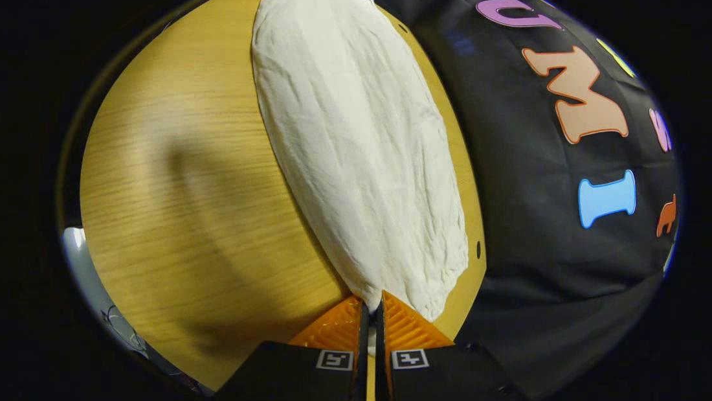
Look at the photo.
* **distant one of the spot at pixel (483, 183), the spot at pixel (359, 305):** the spot at pixel (483, 183)
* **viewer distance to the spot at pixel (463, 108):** 59 centimeters
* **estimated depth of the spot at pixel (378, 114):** 18 centimeters
